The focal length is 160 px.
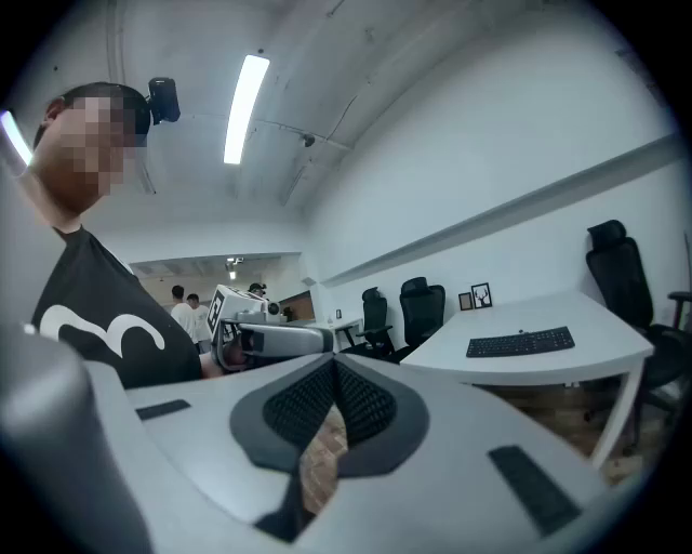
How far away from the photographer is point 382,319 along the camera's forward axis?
1.846 metres

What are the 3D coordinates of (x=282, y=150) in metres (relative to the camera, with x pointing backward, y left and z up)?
(-1.856, 0.810, 1.755)

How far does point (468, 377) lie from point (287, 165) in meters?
2.998

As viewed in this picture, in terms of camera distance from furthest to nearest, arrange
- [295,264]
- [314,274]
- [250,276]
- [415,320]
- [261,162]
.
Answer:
[250,276]
[295,264]
[314,274]
[261,162]
[415,320]

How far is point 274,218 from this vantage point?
2.827 m

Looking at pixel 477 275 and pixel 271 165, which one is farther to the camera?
pixel 271 165

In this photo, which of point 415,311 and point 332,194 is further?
point 332,194

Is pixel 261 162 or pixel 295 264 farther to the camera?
pixel 295 264

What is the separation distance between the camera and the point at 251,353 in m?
0.171

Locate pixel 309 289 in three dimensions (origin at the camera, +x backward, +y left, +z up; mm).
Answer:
(-3535, 695, -249)

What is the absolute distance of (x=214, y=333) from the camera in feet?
0.557

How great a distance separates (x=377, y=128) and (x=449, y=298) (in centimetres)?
206.7

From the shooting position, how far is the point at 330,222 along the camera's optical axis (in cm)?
251.2

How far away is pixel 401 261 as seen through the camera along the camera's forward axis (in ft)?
5.813

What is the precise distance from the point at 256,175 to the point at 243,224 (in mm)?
837

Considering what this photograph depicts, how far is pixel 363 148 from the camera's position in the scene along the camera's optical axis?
5.758 ft

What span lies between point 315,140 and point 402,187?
126.1 cm

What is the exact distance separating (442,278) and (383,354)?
100.3 cm

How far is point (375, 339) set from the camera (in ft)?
5.316

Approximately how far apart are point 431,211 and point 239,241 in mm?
2720

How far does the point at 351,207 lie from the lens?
6.826 ft

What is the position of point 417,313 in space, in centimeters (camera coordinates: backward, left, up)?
(-150.0, -74.7, -34.5)

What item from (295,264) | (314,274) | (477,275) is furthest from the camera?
(295,264)
